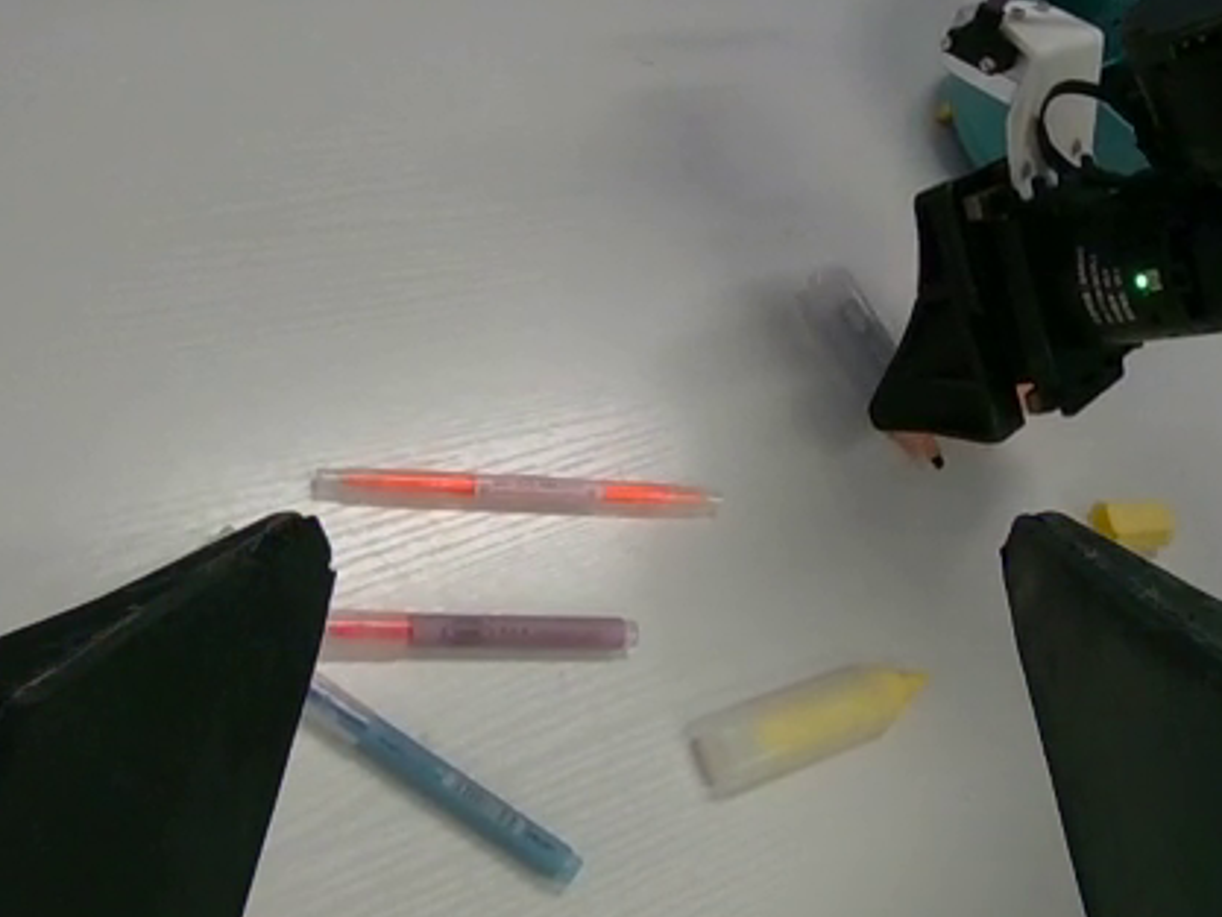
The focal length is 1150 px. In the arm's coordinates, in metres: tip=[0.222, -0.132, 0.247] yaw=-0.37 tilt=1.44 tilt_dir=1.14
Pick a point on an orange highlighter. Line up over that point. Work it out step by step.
Orange highlighter: pixel (364, 487)
Going straight down, the gripper lands at: (345, 841)
Error right in the image ≈ -0.011 m
Error up in the image ≈ 0.114 m
Image right, in the arm's axes = (cos(yaw), sin(yaw)) = (cos(-0.37), sin(-0.37)) = (0.932, -0.362)
Image up, in the arm's axes = (-sin(yaw), cos(yaw)) = (0.362, 0.932)
Move = error right × image right + error up × image up = -0.011 × (0.932, -0.362) + 0.114 × (0.362, 0.932) = (0.031, 0.110) m
New position = tip + move = (0.222, -0.132) + (0.031, 0.110) = (0.253, -0.022) m
Distance to move = √(0.031² + 0.110²) = 0.114 m
Lined up before moving (within 0.02 m)? 0.114 ≥ 0.02, so no
